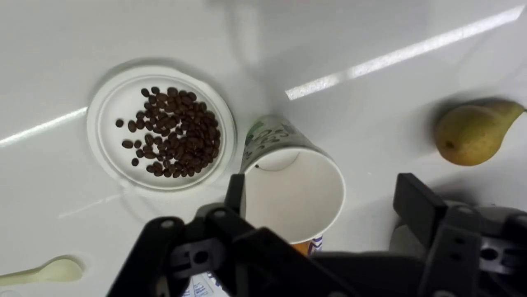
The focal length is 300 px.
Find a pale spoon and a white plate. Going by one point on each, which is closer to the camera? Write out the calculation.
Pale spoon: at (61, 269), depth ≈ 38.8 cm
White plate: at (123, 103), depth ≈ 30.9 cm
Compare the depths: 30.9 < 38.8
Closer to the camera: white plate
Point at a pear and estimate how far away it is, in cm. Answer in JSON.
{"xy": [473, 133], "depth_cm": 30.5}
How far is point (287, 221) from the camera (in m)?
0.27
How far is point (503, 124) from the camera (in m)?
0.31
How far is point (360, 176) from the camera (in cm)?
37.6
